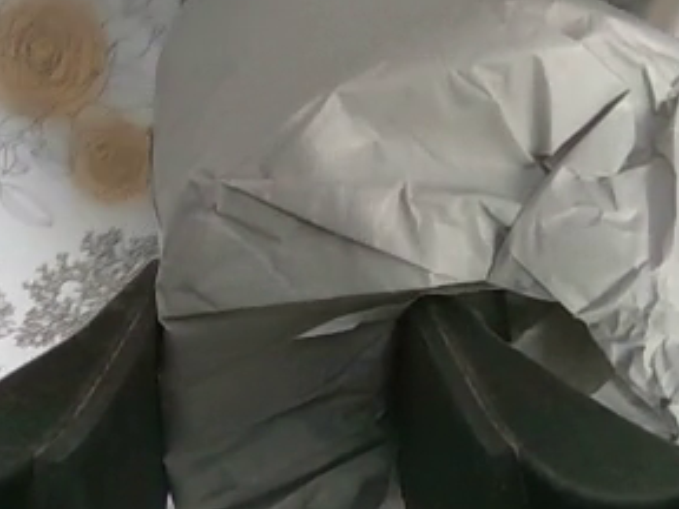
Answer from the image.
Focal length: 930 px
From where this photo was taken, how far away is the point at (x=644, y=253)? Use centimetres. Around 12 centimetres.
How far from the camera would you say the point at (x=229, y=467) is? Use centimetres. I'd estimate 13 centimetres.
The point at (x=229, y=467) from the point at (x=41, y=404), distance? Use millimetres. They're about 49 millimetres apart.
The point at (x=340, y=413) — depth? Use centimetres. Estimated at 13 centimetres.
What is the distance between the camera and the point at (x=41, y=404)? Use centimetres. 9 centimetres, roughly.
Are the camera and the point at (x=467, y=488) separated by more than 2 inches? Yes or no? Yes.
